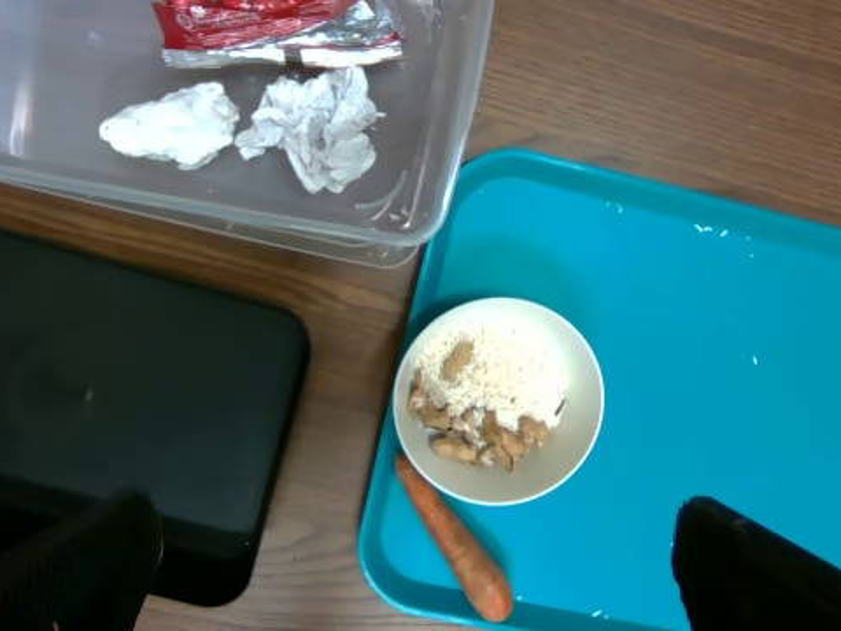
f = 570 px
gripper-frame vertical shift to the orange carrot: Down: 22.8 cm
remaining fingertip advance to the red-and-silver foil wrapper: 26.7 cm
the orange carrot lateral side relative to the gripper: Right
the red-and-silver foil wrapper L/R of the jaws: Left
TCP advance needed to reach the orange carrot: 17.4 cm
